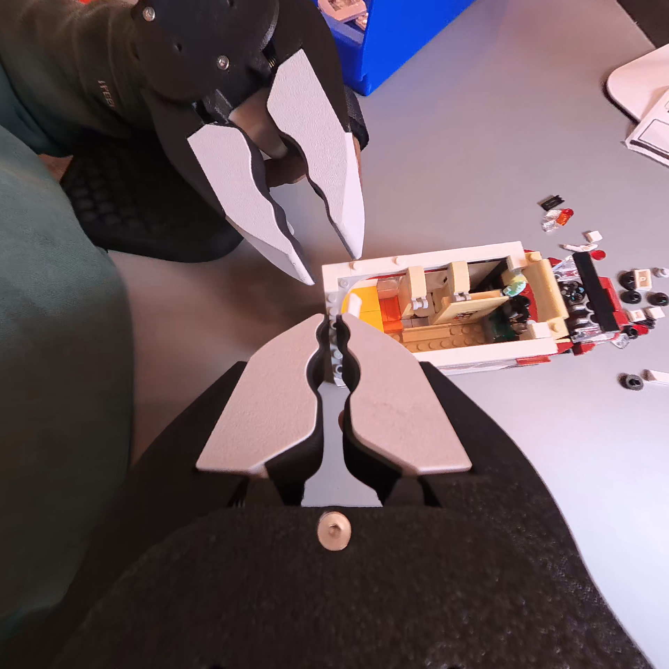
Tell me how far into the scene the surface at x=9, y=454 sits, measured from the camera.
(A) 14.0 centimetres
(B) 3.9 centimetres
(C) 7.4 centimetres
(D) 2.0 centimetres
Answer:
A
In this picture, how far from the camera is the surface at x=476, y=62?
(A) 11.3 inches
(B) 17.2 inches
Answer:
A
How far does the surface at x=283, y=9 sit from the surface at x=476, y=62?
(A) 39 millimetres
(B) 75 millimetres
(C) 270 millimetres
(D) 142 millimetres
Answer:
C
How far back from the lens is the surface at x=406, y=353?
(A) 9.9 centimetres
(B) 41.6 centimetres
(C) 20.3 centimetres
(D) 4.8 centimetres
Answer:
A
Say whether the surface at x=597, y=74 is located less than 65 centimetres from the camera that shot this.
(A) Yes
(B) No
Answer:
A
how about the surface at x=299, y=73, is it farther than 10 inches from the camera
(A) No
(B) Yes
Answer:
A
